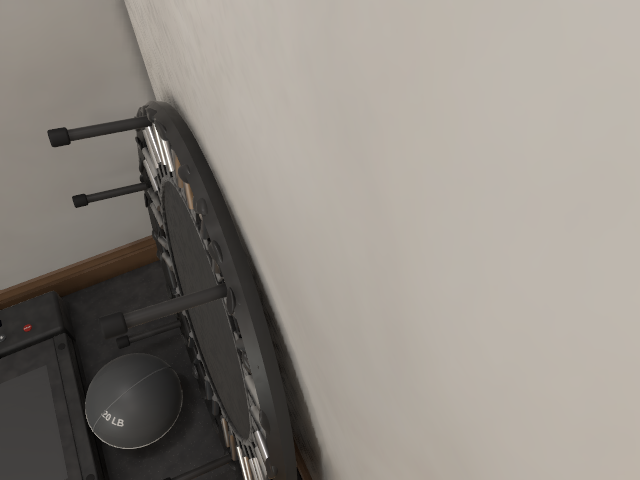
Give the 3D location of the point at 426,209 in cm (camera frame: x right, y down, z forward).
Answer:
(4.9, -1.4, 24.8)

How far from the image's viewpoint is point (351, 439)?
0.66 meters

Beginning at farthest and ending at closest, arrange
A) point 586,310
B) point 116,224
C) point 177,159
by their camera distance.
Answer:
point 116,224 → point 177,159 → point 586,310

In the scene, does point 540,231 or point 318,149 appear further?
point 318,149

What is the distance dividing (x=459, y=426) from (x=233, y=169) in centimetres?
50.3

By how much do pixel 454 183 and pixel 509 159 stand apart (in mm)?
39

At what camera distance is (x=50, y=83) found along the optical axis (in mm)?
1391

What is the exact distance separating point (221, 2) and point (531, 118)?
36.5 cm

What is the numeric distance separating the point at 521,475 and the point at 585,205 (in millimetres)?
163

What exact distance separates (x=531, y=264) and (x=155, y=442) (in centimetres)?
168.2

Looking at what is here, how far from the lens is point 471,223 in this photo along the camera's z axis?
0.22m

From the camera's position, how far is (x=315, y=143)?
36.2 centimetres

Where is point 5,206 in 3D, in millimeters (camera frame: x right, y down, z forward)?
(-935, -100, 1599)

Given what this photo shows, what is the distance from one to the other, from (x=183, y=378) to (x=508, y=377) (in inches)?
65.71

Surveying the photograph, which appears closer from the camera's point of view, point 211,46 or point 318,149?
point 318,149

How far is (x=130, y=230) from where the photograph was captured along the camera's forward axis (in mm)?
1901

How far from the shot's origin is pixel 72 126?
150.7 cm

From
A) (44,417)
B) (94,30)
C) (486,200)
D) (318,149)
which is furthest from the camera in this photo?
(44,417)

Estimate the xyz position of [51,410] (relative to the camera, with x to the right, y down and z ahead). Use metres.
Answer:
(-0.796, 0.506, 1.595)

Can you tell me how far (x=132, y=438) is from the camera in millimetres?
1481

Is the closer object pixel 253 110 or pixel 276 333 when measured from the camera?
pixel 253 110

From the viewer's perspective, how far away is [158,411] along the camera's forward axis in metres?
1.50

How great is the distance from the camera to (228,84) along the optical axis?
0.55 meters
